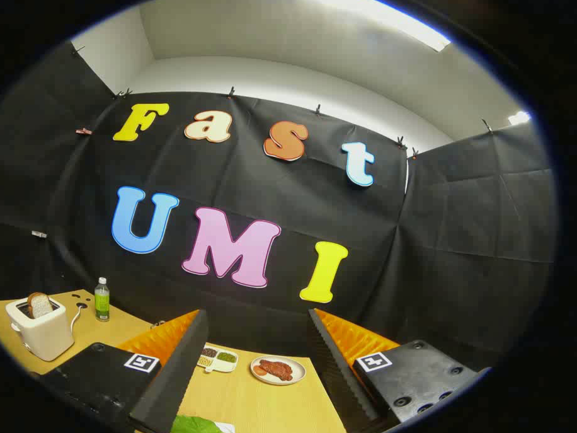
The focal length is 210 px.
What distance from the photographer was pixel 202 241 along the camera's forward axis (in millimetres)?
734

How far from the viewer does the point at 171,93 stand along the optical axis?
0.856 meters

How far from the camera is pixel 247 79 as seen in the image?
3.318 ft

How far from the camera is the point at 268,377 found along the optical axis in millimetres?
440

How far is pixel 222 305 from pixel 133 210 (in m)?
0.595

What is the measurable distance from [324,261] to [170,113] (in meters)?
1.126

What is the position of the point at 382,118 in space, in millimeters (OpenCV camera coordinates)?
(653, -763, 1145)

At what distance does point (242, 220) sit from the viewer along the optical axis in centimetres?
78.1

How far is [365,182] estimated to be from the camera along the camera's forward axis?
94.2 centimetres

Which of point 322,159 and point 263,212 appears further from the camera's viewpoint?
point 322,159

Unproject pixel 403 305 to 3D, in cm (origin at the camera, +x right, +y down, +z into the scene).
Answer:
(55.3, 45.3, 76.8)

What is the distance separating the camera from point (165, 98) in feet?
2.771

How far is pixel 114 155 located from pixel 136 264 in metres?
0.650

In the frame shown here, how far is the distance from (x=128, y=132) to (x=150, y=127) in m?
0.143

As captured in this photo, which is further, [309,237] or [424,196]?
[424,196]

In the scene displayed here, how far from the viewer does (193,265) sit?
709 mm

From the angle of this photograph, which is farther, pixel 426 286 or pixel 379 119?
pixel 379 119
